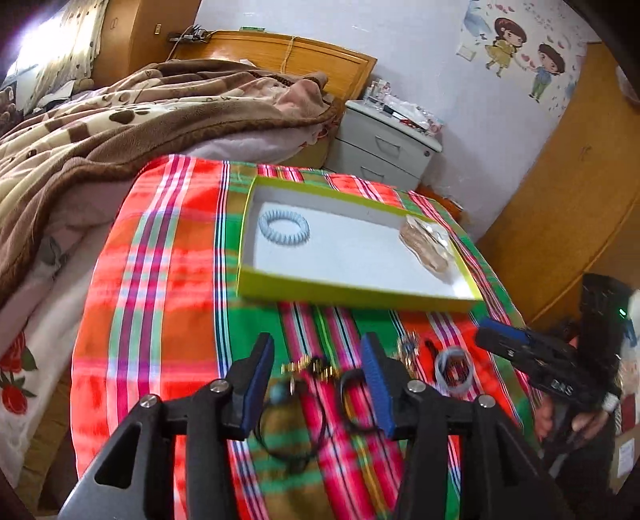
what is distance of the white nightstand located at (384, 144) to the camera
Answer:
Close to 815 millimetres.
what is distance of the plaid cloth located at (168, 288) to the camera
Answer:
Close to 173 millimetres.
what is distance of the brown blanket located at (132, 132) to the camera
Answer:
Close to 291 millimetres.
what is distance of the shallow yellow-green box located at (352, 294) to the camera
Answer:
Close to 201 millimetres.
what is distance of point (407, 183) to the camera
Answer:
Close to 885 millimetres.
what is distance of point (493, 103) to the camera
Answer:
Close to 825 millimetres.
